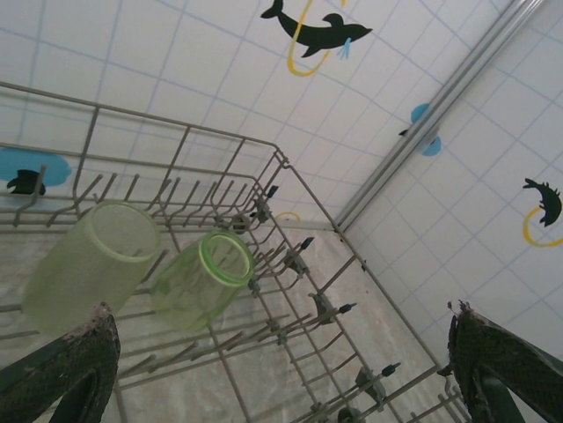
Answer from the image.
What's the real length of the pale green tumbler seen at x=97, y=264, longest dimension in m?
0.130m
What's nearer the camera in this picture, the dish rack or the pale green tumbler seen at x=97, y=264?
the pale green tumbler
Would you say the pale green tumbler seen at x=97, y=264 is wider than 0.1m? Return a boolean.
false
